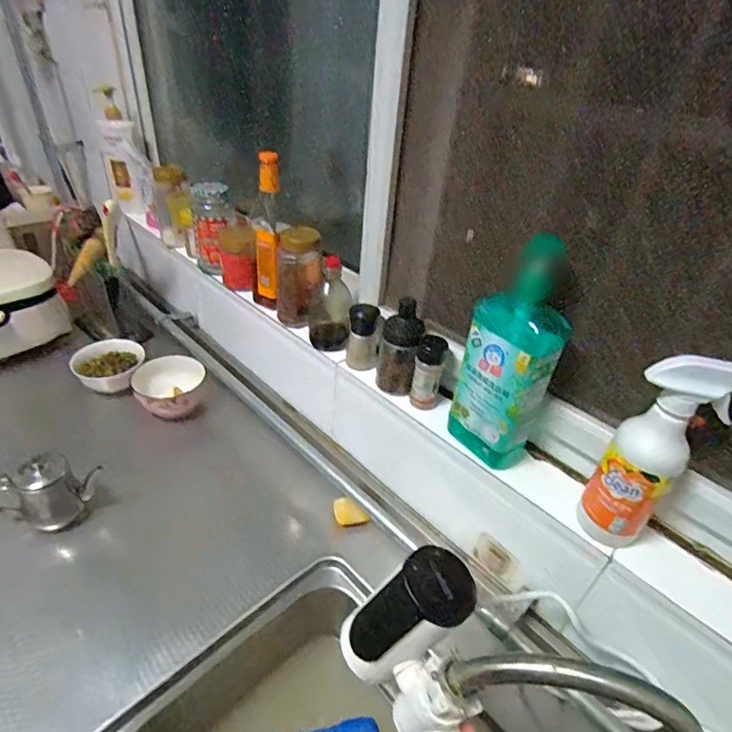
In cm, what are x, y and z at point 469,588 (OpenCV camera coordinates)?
(8.4, 18.0, 37.6)

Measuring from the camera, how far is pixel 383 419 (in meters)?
0.77

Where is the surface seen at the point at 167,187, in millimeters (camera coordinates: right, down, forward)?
(-413, -371, 974)

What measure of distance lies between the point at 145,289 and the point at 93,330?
0.15 meters

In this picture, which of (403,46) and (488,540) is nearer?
(403,46)

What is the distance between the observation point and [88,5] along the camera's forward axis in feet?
3.33

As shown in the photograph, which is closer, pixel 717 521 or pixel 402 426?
pixel 717 521

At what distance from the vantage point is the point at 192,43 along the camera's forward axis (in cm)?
111.0

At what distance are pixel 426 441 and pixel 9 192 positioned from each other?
1294mm

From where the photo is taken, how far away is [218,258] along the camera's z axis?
35.89 inches

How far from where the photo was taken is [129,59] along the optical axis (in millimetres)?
1154

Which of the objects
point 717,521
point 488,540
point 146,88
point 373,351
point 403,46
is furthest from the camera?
point 146,88

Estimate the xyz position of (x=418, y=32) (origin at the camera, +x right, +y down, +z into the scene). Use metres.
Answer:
(0.060, -0.379, 0.534)

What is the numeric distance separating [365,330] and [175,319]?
0.51m

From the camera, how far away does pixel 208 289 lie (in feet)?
3.22

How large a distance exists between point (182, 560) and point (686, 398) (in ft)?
3.10

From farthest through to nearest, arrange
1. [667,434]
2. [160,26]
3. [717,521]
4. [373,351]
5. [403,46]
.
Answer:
1. [160,26]
2. [373,351]
3. [403,46]
4. [717,521]
5. [667,434]

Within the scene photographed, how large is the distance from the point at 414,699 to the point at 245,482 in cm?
69.2

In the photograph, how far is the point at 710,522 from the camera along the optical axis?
0.48 metres

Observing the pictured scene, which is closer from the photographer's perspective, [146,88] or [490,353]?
[490,353]

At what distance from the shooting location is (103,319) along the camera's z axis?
1066 millimetres

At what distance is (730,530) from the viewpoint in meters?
0.47

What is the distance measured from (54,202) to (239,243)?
0.67 metres
